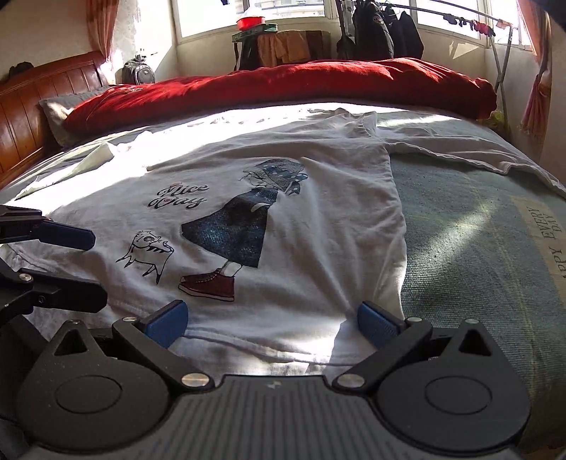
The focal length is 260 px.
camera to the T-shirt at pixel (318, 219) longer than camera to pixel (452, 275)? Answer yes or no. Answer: yes
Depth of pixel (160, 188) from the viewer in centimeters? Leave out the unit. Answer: 27.6
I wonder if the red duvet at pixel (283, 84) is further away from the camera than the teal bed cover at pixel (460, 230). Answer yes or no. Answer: yes
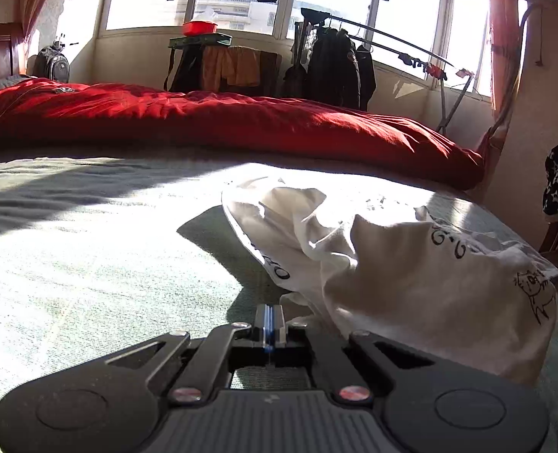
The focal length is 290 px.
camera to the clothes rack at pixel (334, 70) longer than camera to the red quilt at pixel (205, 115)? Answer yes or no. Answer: yes
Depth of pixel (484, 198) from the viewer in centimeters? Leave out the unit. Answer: 167.0
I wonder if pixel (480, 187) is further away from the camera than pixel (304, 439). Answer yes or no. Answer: yes
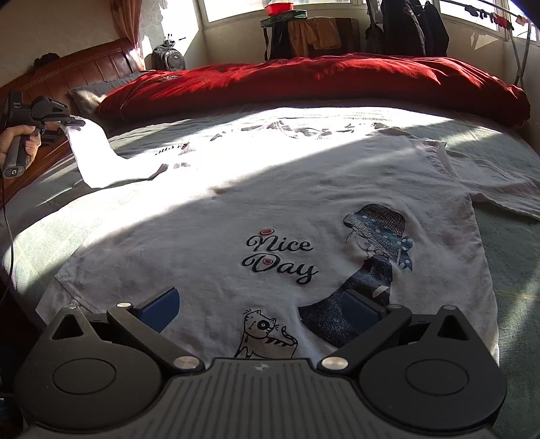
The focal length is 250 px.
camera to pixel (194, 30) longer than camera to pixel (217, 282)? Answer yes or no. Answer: yes
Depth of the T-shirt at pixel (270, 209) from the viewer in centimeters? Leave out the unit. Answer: 27.7
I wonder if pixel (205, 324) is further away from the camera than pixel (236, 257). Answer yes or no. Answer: no
